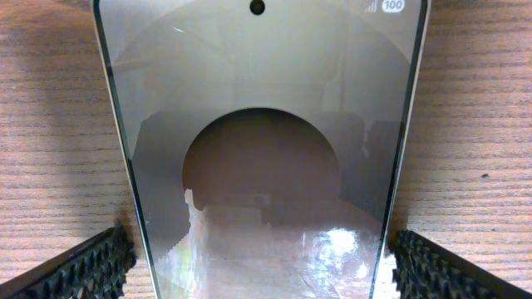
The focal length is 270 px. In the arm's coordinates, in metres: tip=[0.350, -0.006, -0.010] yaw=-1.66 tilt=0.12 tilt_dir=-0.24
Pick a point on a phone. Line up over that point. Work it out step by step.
Phone: at (262, 166)
Going straight down, the gripper lands at: (265, 245)
Error right in the picture ≈ -0.002 m
Error up in the picture ≈ 0.031 m
Picture right, in the arm's axes = (cos(yaw), sin(yaw)) = (cos(-1.66), sin(-1.66)) = (-0.089, -0.996)
Picture up, in the arm's axes = (-sin(yaw), cos(yaw)) = (0.996, -0.089)
Move = error right * picture right + error up * picture up = -0.002 * (-0.089, -0.996) + 0.031 * (0.996, -0.089) = (0.031, -0.001) m
Target = tip + move = (0.350, -0.006) + (0.031, -0.001) = (0.381, -0.007) m
Distance to move = sqrt(0.031^2 + (-0.001)^2) = 0.031 m
Already lined up (within 0.02 m)? 0.031 >= 0.02, so no
